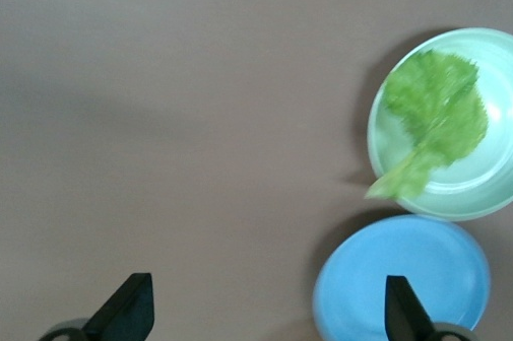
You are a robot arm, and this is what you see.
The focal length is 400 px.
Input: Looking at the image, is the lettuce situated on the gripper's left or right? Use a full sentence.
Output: Measured against the claw, the lettuce lies right.
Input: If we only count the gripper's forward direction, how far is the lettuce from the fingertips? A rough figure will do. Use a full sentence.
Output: The fingertips would draw level with the lettuce after a forward move of 9 in.
